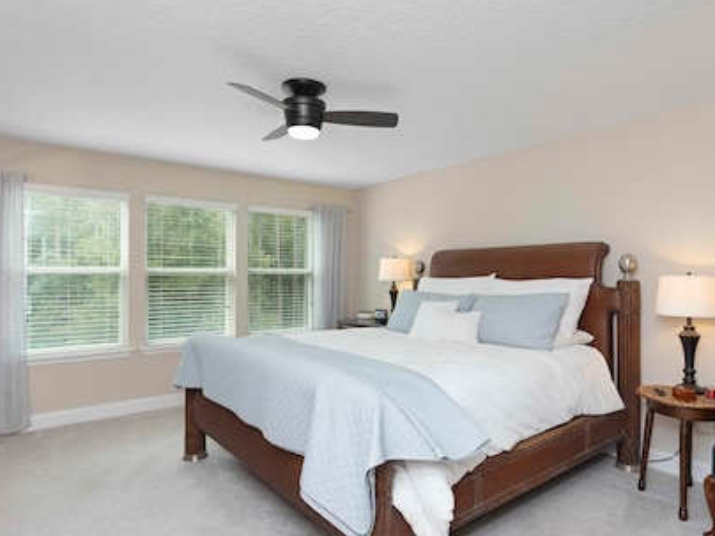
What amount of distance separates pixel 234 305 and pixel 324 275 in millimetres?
1090

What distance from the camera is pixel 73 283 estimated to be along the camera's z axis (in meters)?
4.41

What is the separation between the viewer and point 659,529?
2.34 m

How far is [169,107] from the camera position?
10.7 ft

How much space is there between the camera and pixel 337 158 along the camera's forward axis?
449cm

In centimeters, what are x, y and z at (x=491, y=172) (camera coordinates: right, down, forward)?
(123, -86, 436)

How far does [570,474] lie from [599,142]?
2405 mm

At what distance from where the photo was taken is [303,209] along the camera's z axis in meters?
5.60

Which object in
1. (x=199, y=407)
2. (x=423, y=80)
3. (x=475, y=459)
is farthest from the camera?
(x=199, y=407)

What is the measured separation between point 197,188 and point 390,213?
2.07 metres

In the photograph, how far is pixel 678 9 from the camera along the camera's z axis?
78.0 inches

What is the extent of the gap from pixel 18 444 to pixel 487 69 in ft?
13.8

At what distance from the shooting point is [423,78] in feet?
8.97

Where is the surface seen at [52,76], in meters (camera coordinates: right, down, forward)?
(-1.68, -1.05, 2.85)

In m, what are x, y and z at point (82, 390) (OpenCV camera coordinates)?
(-2.41, 1.09, 4.37)

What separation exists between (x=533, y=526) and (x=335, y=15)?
266 cm

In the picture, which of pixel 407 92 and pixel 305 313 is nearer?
pixel 407 92

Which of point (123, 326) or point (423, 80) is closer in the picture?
point (423, 80)

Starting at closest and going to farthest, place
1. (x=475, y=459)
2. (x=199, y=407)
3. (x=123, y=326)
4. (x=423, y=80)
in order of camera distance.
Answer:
(x=475, y=459) → (x=423, y=80) → (x=199, y=407) → (x=123, y=326)

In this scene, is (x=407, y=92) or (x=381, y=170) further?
(x=381, y=170)

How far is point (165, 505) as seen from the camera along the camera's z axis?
2743mm

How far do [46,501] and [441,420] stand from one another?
2.40m

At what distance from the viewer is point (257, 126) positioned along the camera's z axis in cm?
359
